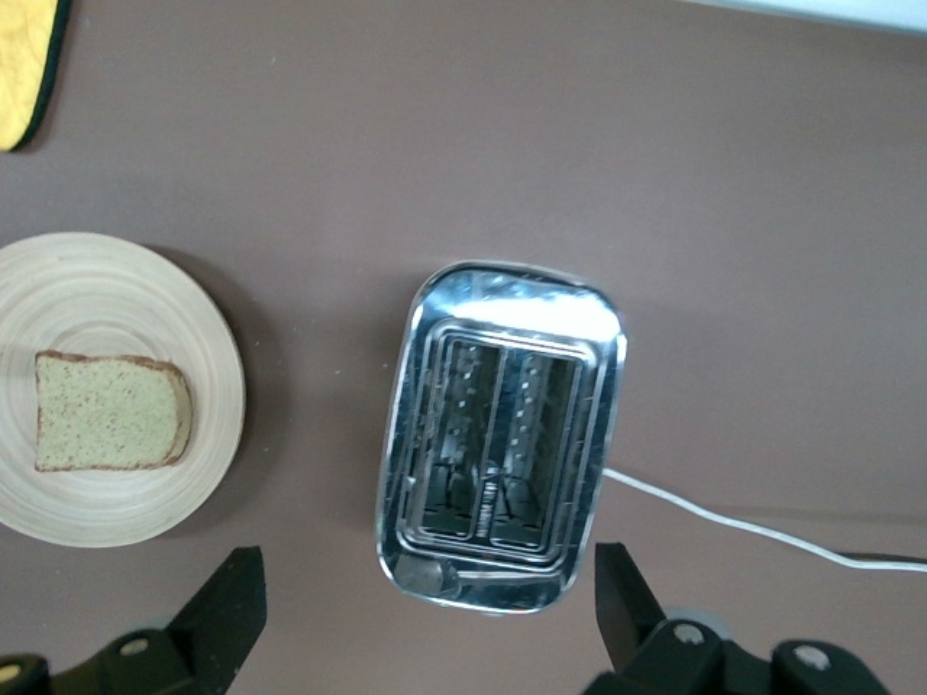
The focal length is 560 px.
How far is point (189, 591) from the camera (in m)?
0.591
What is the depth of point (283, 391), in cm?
57.2
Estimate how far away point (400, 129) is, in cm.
54.4
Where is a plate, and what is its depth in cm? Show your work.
Location: (81, 293)
Edge pixels: (122, 241), (122, 545)
Size in pixels = 545 − 241 = 304 px
Physical size ≈ 30.0 cm
Distance = focal length × physical size / size in pixels = 560 × 30.0 / 304 = 55.3 cm
